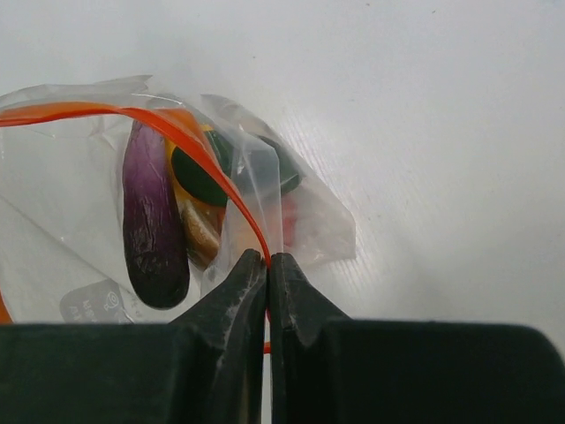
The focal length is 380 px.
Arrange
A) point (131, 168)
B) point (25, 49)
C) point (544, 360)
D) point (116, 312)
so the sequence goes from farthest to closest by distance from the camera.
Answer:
point (25, 49) → point (116, 312) → point (131, 168) → point (544, 360)

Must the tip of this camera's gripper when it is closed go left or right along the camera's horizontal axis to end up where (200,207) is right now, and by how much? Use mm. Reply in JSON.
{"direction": "left", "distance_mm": 53}

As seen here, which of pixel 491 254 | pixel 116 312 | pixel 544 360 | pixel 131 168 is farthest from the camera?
pixel 116 312

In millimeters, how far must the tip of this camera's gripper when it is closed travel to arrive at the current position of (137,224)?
149

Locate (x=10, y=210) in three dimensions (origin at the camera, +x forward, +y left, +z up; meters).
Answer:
(0.391, 0.286, 0.001)

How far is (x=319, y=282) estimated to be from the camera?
1.119ft

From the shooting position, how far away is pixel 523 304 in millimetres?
318

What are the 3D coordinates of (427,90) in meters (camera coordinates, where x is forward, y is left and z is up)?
(0.359, -0.137, 0.114)

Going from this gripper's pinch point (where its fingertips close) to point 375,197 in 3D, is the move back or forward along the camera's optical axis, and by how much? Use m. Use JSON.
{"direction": "forward", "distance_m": 0.198}

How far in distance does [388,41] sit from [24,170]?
0.396m

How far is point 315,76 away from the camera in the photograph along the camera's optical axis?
0.375m

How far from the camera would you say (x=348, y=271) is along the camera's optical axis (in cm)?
34.0

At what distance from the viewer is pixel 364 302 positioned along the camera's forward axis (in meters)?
0.333

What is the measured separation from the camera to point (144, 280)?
26.1 centimetres

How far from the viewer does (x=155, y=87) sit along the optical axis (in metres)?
0.395

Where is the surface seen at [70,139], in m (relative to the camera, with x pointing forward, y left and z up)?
(0.388, 0.220, 0.076)

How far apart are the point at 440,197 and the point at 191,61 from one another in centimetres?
28.2

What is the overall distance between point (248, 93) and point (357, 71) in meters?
0.109

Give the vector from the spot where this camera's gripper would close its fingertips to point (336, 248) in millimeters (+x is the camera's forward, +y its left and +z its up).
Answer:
(195, -54, -15)

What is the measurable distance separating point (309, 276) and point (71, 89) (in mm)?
325

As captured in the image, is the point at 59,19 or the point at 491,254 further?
the point at 59,19

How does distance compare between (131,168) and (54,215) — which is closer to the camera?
(131,168)

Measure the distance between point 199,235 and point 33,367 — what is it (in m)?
0.243

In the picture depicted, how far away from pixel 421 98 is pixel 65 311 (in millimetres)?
402

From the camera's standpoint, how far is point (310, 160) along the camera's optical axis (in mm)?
361

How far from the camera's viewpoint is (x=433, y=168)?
0.346 m

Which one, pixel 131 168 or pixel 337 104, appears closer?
pixel 131 168
